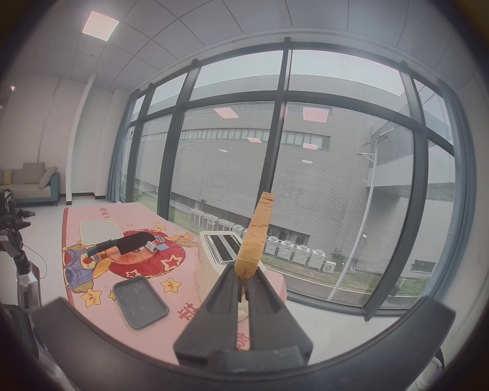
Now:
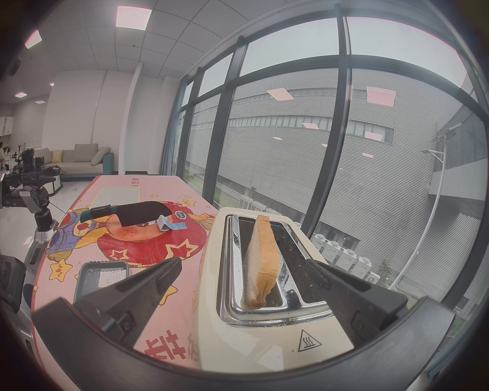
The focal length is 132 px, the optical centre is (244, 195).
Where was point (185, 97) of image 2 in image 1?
[134, 112]
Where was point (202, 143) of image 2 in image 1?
[152, 162]
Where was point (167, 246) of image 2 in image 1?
[162, 261]
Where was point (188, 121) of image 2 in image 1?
[138, 138]
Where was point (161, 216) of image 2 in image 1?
[149, 242]
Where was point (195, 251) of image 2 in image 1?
[181, 261]
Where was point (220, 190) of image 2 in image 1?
[173, 208]
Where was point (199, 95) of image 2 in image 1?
[150, 111]
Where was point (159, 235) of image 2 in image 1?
[152, 255]
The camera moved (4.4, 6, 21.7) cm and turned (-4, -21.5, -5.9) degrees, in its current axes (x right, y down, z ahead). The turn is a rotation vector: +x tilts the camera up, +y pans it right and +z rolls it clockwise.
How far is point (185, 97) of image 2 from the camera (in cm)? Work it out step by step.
Same point in image 1: (134, 112)
Lens distortion: too large to triangulate
Depth ≈ 288.1 cm
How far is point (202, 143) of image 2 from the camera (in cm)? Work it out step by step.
Same point in image 1: (152, 162)
Lens distortion: too large to triangulate
Depth ≈ 220.1 cm
